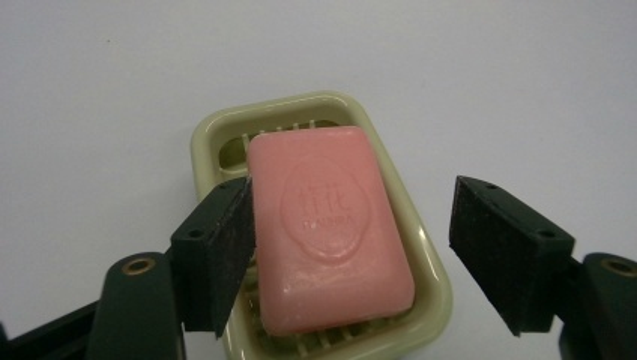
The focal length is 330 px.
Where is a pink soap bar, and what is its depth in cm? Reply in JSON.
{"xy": [335, 273], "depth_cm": 11.0}
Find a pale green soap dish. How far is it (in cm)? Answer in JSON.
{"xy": [380, 338], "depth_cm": 11.3}
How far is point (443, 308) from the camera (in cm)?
11.8
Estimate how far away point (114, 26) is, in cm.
22.6
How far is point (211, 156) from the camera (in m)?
0.146
